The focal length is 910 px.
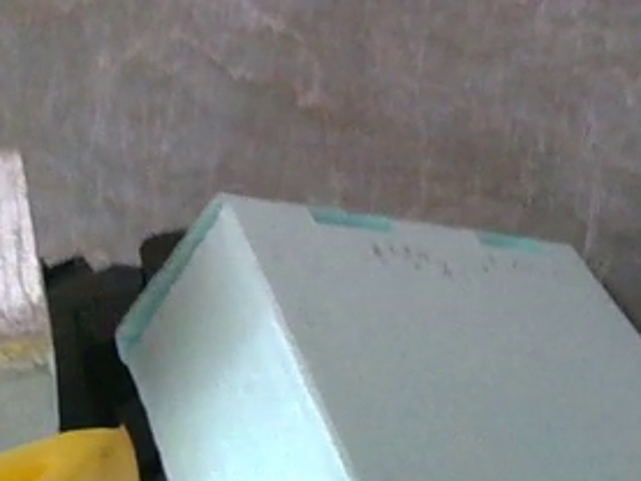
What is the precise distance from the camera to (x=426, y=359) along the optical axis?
148mm

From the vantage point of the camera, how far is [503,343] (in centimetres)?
16.3

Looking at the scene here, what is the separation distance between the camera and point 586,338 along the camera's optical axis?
18.2cm

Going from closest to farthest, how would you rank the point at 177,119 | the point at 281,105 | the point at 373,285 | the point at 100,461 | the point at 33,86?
the point at 100,461 → the point at 373,285 → the point at 281,105 → the point at 177,119 → the point at 33,86

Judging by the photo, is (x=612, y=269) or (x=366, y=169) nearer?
(x=612, y=269)

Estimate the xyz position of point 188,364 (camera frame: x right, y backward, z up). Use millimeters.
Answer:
(-21, -155, -20)

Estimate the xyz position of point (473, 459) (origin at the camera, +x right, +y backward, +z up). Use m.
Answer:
(0.023, -0.135, -0.032)

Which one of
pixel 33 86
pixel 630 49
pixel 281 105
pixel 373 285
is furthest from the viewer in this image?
pixel 33 86

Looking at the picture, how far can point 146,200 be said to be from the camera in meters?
0.38

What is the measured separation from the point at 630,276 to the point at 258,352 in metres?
0.10

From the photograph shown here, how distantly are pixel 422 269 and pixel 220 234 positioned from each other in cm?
3.9

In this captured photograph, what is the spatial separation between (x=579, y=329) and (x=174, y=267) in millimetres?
82

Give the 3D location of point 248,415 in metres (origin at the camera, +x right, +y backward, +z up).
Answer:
(-0.010, -0.141, -0.026)

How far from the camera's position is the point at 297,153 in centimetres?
30.1

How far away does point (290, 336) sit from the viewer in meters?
0.14

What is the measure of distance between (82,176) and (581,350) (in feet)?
0.98

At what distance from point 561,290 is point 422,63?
0.297ft

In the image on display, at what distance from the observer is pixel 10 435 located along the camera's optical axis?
0.456 feet

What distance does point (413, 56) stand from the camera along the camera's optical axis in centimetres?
25.7

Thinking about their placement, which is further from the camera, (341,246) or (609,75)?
(609,75)

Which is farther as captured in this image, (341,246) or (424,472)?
(341,246)

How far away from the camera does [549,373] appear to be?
0.537 feet
